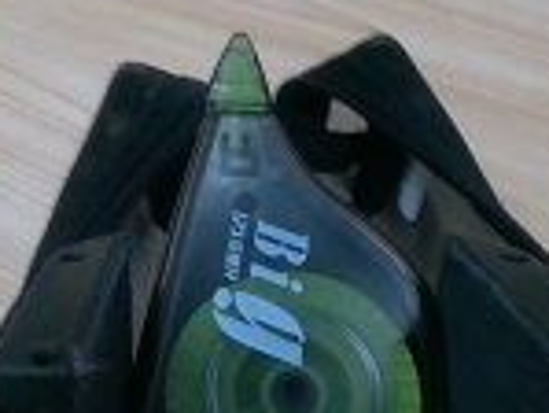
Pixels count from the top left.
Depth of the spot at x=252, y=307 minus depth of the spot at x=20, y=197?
Roughly -0.138 m
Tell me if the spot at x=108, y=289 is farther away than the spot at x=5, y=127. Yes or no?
No
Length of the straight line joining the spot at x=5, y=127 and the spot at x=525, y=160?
Roughly 0.153 m
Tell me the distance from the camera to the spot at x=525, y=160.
Roughly 0.232 m
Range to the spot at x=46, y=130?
Roughly 0.241 m
